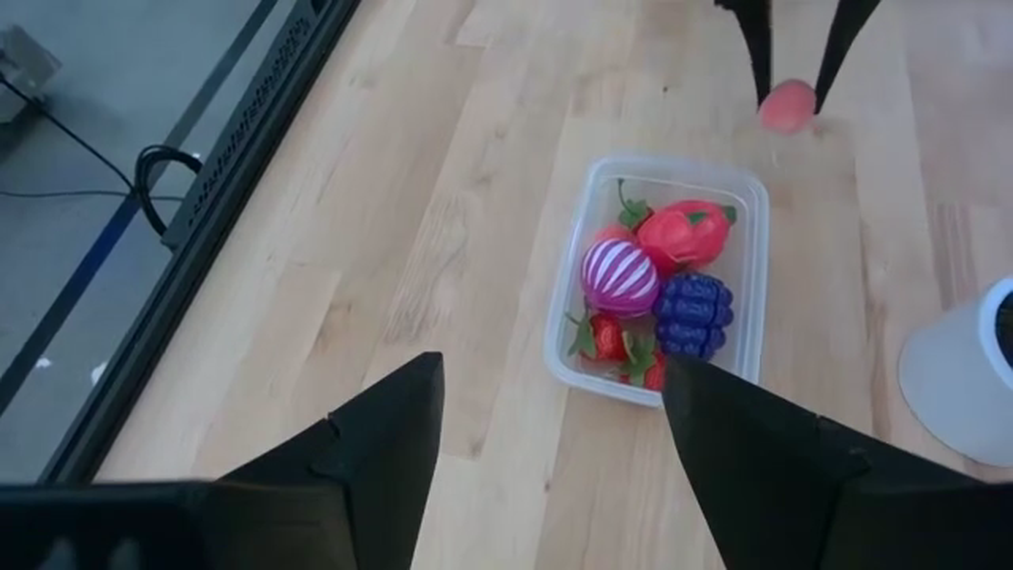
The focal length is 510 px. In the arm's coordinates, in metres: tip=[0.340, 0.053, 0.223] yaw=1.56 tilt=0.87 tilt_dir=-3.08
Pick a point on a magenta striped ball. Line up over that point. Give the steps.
Magenta striped ball: at (619, 274)
Where the gripper would land: (559, 511)
Offset right in the image ~ 0.044 m
Offset up in the image ~ 0.131 m
Image right, in the arm's axes = (cos(yaw), sin(yaw)) = (cos(1.56), sin(1.56)) = (0.011, 1.000)
Image up, in the arm's axes = (-sin(yaw), cos(yaw)) = (-1.000, 0.011)
Move = offset right * image right + offset up * image up = 0.044 * (0.011, 1.000) + 0.131 * (-1.000, 0.011) = (-0.131, 0.045) m
Goal = tip + move = (0.340, 0.053) + (-0.131, 0.045) = (0.209, 0.098) m
Distance to move = sqrt((-0.131)**2 + 0.045**2) = 0.139 m
Lined up before the move (within 0.02 m)? 0.139 >= 0.02, so no
